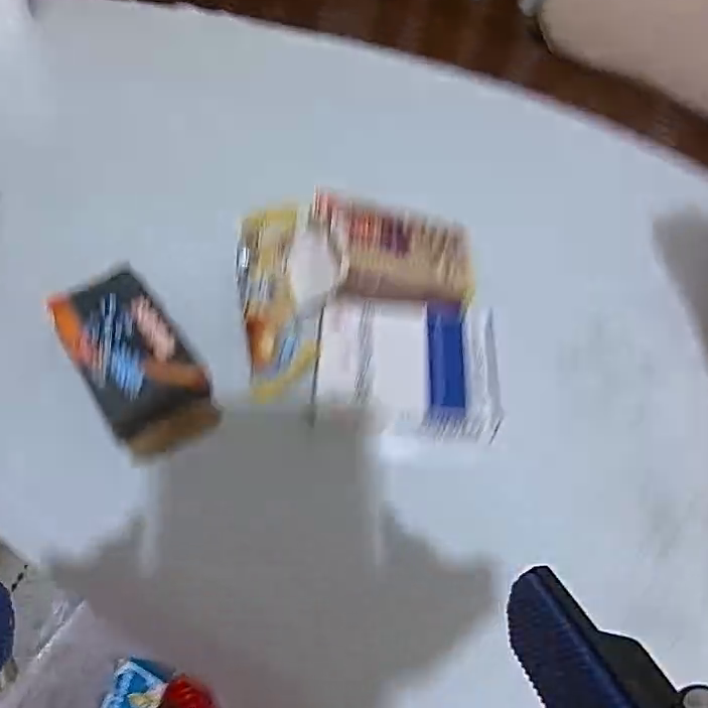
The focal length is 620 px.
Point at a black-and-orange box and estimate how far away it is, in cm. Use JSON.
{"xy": [131, 360], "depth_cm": 28.1}
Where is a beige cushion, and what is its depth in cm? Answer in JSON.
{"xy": [650, 2], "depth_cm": 73.2}
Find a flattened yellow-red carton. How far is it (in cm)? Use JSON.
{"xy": [356, 276], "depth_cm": 29.4}
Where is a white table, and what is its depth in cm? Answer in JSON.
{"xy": [619, 526], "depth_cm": 25.0}
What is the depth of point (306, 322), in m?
0.29
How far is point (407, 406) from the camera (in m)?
0.27
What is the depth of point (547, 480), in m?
0.27
